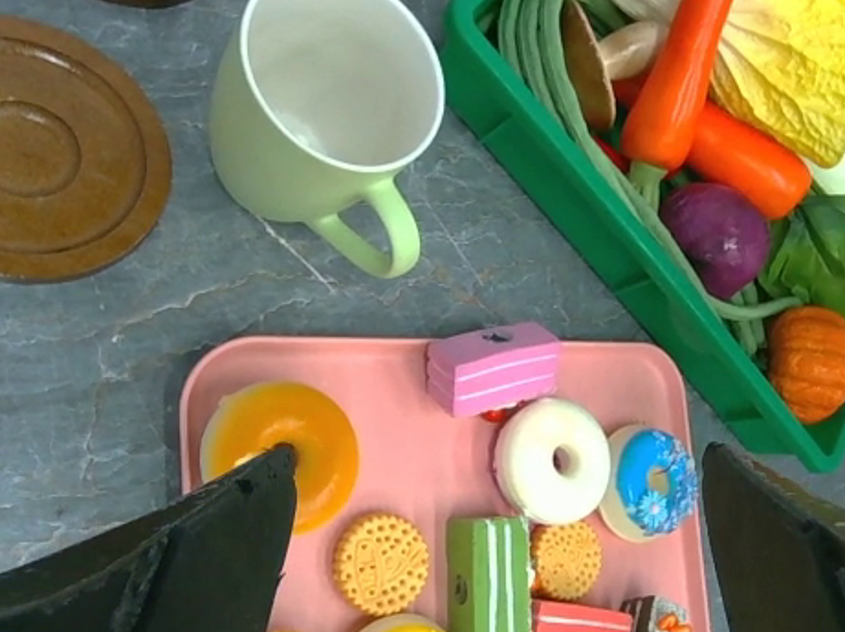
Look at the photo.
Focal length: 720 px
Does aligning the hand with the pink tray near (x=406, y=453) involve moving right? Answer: no
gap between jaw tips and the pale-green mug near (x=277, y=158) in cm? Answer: 18.1
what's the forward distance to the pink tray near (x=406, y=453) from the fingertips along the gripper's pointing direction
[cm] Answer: 12.6
